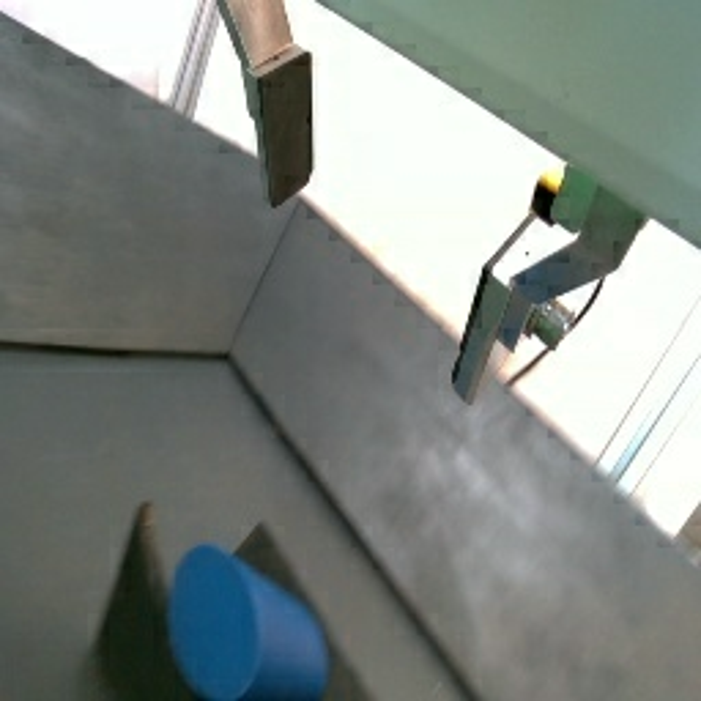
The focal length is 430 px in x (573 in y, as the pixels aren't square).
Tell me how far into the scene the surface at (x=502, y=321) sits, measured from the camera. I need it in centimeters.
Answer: about 10.9 centimeters
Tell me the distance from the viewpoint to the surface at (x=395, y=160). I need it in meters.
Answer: about 0.638 meters
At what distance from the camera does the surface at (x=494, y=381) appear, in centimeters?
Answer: about 46.1 centimeters
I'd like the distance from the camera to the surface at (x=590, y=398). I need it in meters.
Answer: about 0.498 meters
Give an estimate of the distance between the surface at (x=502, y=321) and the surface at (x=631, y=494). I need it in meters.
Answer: about 0.432 meters
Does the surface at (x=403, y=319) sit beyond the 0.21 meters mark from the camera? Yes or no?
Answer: yes
